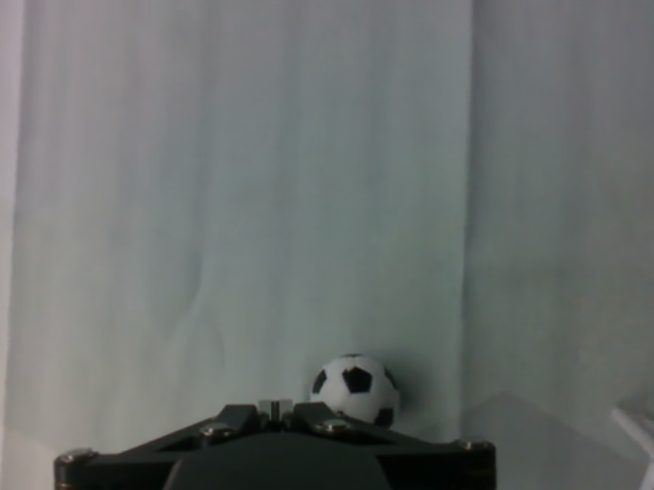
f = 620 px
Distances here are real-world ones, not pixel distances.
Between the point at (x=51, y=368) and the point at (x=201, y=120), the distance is 13.8 cm.
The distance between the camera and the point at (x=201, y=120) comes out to 28.5 cm.
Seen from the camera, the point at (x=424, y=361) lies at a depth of 26.1 cm.
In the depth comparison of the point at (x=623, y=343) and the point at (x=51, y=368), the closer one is the point at (x=623, y=343).
